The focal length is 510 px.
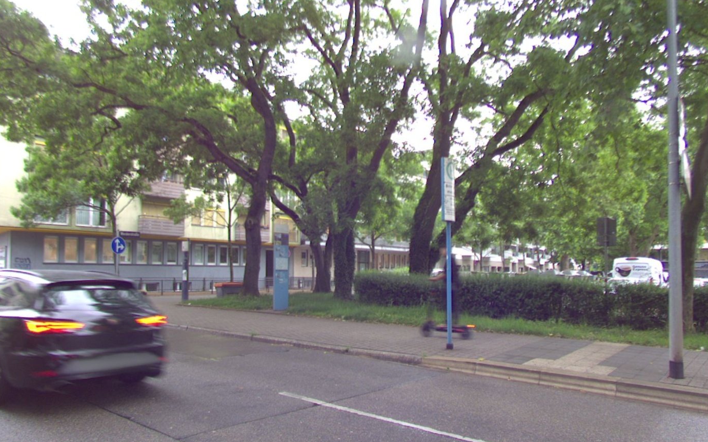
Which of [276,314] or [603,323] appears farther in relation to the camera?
[276,314]

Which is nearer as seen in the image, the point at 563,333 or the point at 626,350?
the point at 626,350

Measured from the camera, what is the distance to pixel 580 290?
13.2 meters

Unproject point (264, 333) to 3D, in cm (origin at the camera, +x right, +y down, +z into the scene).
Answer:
(-215, 260, 1198)

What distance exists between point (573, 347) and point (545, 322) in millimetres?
4490

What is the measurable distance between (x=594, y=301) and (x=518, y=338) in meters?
3.85

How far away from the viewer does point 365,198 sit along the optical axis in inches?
720

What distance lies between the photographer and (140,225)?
36702 mm

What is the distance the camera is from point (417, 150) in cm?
2056

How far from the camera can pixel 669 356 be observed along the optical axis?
8.49m

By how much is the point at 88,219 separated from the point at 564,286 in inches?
1241

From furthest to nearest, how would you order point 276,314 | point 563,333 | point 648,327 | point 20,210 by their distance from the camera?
1. point 20,210
2. point 276,314
3. point 648,327
4. point 563,333

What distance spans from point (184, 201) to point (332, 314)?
22.0 m

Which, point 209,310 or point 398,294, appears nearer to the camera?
point 398,294

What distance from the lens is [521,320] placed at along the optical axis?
497 inches

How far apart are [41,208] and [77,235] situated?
1085 cm

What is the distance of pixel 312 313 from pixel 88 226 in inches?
1006

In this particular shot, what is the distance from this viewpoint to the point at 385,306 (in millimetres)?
16804

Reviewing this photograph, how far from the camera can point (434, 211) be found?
833 inches

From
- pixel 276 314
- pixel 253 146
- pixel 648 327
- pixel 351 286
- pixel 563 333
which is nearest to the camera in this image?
pixel 563 333

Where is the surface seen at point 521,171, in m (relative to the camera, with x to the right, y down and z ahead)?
(6.52, -1.85, 20.40)

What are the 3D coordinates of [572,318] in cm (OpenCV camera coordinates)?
(568, 249, 1343)

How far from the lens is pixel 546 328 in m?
11.0
